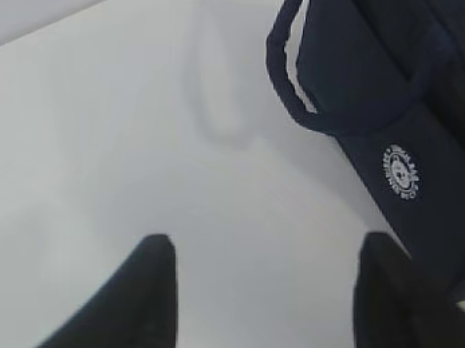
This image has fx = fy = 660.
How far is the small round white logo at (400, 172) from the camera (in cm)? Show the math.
Physical span ≈ 3.1 cm
Edge pixels: (388, 148), (413, 198)
Apparent span = √((413 - 388)² + (198 - 148)²) = 56 px
Distance from the camera = focal length × physical span / apparent span = 660 × 3.1 / 56 = 36.5 cm
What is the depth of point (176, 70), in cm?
54.1
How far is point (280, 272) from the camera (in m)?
0.432
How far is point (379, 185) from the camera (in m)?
0.409
